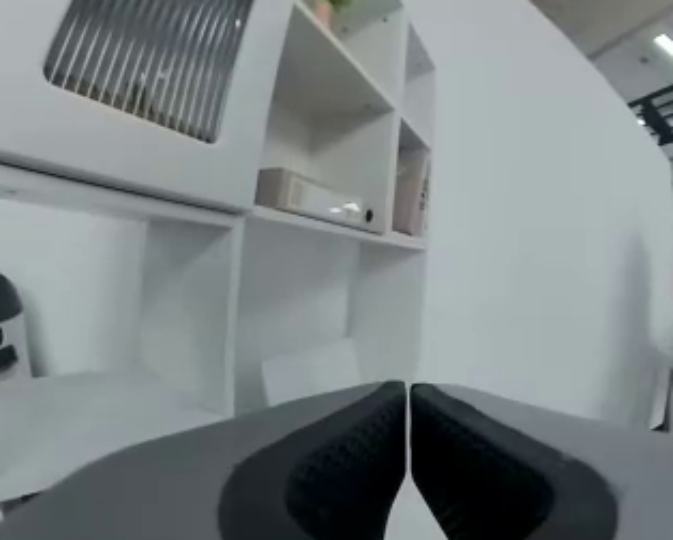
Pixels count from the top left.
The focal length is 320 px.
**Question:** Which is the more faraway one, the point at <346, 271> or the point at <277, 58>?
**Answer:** point at <346, 271>

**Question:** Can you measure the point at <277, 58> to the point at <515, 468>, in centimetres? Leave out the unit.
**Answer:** 45.3

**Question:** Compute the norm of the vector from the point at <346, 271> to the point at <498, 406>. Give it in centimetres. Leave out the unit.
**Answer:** 103.7

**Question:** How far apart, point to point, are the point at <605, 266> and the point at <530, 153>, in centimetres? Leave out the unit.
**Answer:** 74.9

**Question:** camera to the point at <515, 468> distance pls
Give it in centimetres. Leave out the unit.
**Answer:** 6.2

